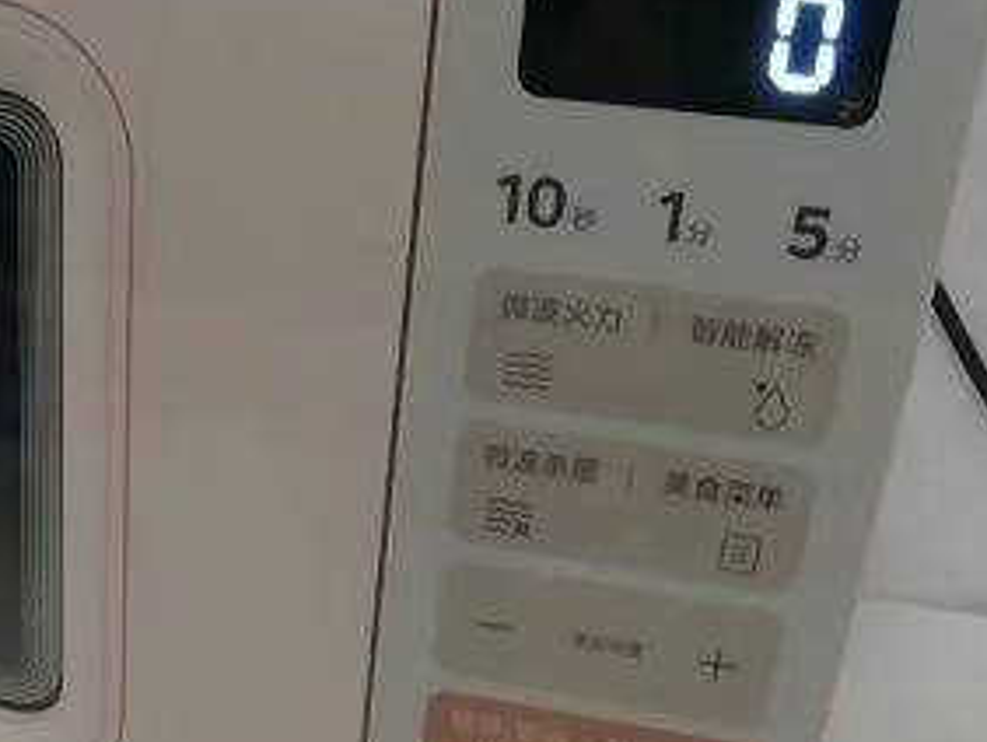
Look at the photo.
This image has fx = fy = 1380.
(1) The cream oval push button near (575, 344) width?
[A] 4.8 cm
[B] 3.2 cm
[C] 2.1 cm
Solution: C
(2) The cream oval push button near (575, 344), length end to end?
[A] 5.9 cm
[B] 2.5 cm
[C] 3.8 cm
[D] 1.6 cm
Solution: A
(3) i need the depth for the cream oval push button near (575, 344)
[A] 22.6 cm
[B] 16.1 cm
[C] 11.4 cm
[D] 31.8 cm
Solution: A
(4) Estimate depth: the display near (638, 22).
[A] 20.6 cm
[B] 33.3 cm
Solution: A
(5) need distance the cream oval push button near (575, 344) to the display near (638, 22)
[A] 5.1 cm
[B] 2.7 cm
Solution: A
